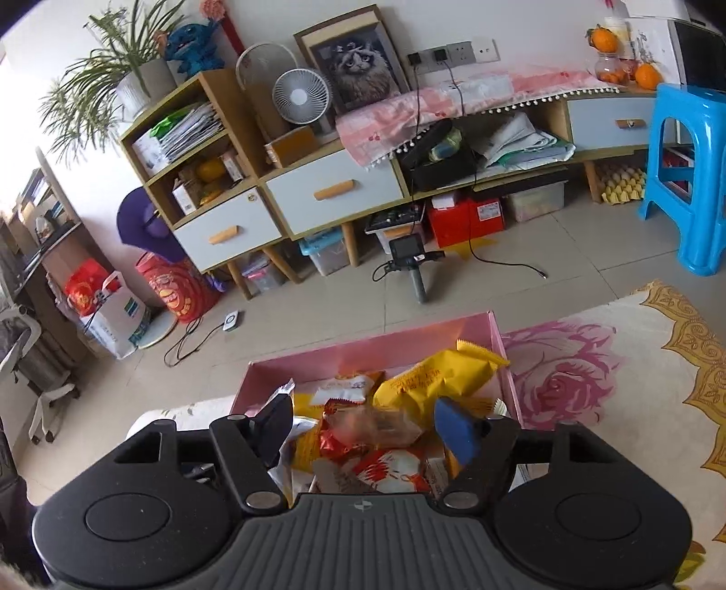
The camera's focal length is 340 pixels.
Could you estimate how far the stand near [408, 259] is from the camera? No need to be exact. 851 millimeters
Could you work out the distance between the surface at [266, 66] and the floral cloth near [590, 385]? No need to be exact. 1180 millimeters
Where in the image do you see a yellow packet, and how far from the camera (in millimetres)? [439, 376], 240 millimeters
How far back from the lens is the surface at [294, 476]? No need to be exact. 207 millimeters
